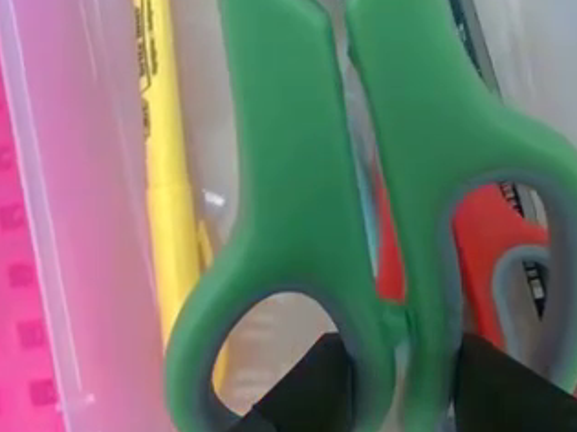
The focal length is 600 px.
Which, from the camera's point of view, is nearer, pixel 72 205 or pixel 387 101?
pixel 387 101

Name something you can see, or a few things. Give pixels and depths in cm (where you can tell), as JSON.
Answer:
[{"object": "yellow pen", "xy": [167, 165], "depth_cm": 15.7}, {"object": "green-handled scissors", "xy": [374, 183]}]

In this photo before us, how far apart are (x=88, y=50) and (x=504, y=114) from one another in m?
0.12

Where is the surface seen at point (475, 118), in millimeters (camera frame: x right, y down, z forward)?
(24, -12, 73)

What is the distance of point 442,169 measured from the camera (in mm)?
77

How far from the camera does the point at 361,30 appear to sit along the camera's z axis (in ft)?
0.23

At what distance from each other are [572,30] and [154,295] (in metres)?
0.13

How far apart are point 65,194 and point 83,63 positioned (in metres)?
0.04

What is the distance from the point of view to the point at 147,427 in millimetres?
148

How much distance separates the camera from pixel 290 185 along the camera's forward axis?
0.256 ft

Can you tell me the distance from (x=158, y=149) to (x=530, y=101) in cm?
9.8

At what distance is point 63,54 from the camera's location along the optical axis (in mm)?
151

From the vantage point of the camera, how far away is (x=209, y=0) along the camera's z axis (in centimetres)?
16.9

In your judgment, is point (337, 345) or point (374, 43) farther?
point (337, 345)

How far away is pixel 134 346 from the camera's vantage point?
5.92 inches

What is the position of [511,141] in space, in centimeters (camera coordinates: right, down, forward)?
(2.9, -1.0, 7.5)

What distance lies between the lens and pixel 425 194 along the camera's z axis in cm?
7.9

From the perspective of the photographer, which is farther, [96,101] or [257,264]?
[96,101]
